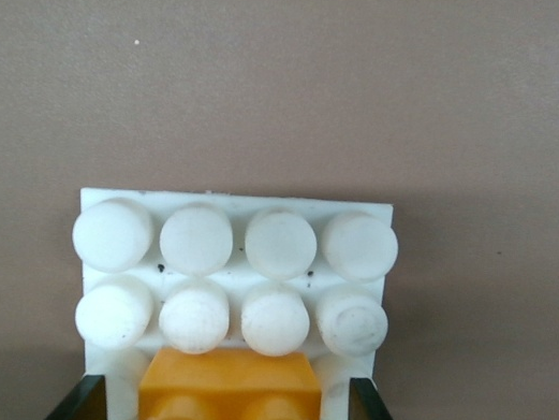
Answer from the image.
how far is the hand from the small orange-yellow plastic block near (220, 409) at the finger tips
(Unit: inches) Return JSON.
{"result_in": 0.9}
